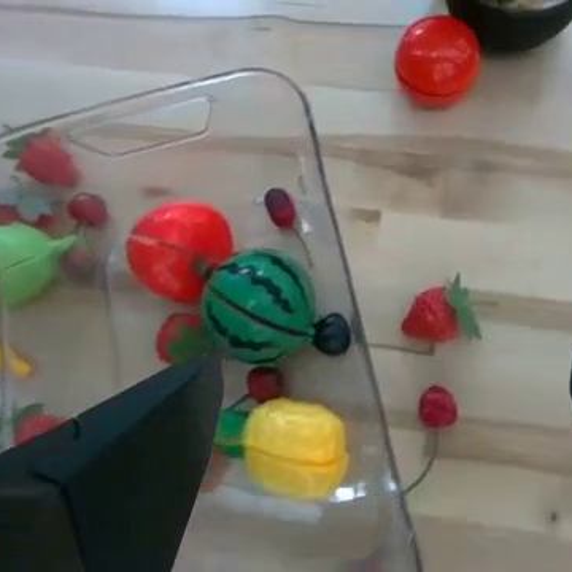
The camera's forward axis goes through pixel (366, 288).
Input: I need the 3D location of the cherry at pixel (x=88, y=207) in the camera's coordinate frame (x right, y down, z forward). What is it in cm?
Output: (-17.7, -5.0, 33.1)
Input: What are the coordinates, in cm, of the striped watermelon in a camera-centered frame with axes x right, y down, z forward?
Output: (-5.4, 0.6, 26.4)
